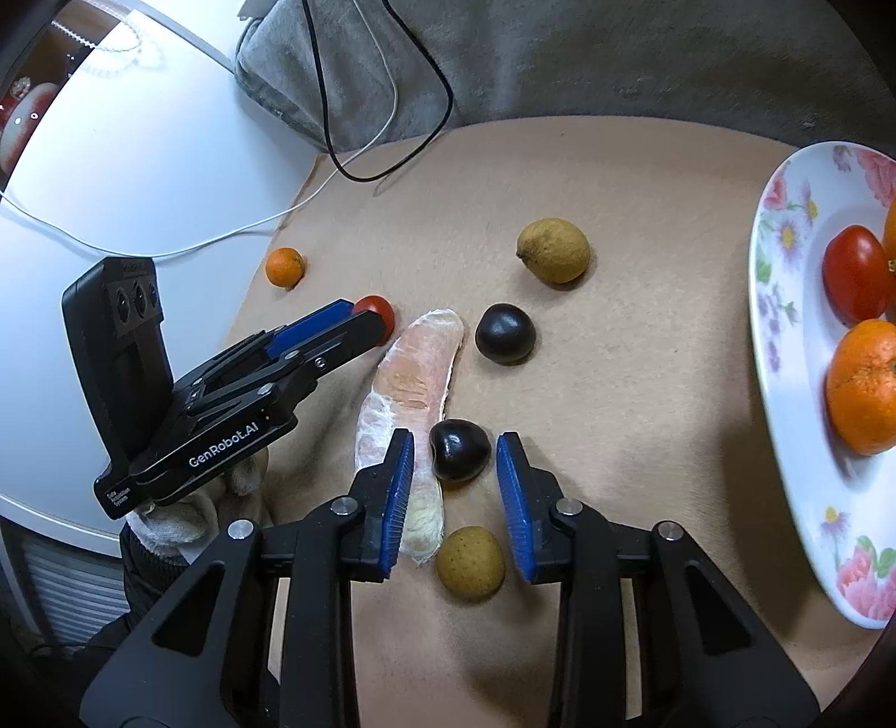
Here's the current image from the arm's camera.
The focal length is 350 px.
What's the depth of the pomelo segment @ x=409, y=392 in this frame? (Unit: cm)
Approx. 14.7 cm.

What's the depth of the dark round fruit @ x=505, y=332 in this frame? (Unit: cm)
Approx. 13.0 cm.

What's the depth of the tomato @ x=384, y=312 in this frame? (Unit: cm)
Approx. 18.1 cm.

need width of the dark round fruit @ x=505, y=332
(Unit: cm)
Approx. 2.3 cm.

